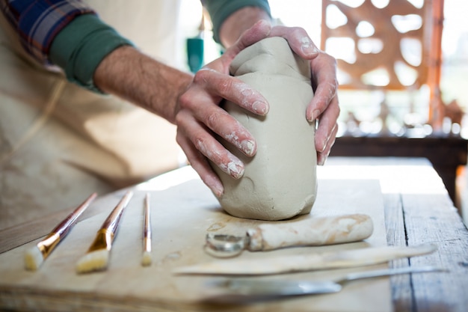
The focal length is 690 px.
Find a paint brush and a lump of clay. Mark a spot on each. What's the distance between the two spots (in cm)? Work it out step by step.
Paint brush: at (103, 240), depth ≈ 62.0 cm
Lump of clay: at (273, 136), depth ≈ 71.0 cm
Offset across the image ≈ 18.5 cm
Depth offset = 71.0 − 62.0 = 9.0 cm
Straight-line distance = √(offset across the image² + depth offset²) = √(18.5² + 9.0²) = 20.6 cm
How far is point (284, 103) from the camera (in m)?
0.722
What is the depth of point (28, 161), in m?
1.012
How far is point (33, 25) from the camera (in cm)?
86.1
